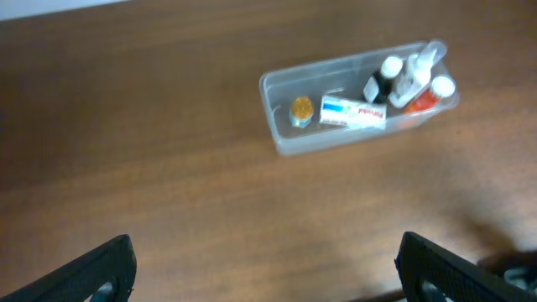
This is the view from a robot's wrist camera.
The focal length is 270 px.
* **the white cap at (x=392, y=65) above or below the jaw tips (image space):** above
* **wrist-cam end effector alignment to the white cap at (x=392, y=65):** 20.2 cm to the right, then 0.2 cm up
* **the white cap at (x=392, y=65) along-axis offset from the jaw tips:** 39.4 cm
